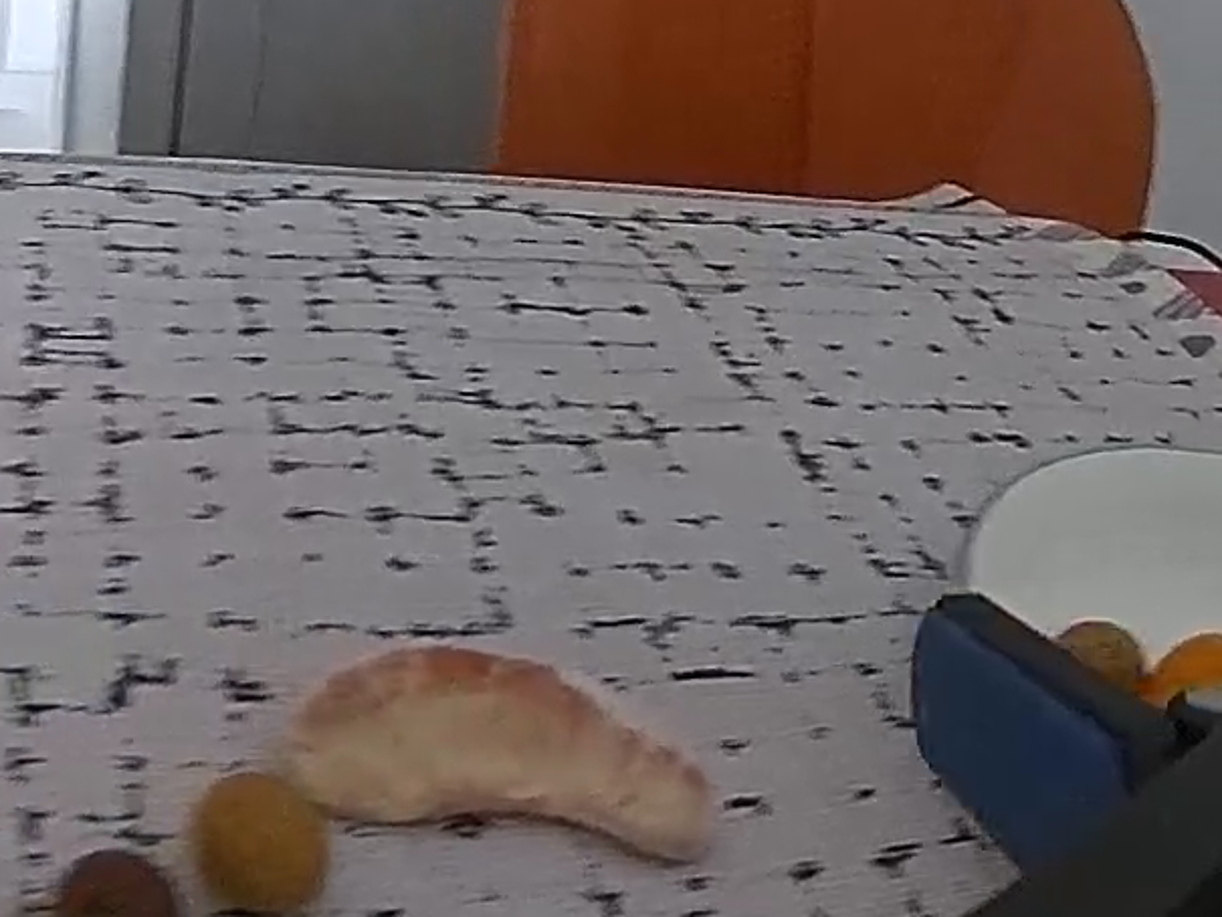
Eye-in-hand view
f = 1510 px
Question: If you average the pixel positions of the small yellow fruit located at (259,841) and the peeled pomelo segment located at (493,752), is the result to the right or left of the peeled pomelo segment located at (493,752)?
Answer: left

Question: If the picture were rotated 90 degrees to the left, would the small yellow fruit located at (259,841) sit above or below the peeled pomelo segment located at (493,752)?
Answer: below

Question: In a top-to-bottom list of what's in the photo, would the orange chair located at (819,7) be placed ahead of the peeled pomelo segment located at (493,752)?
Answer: yes

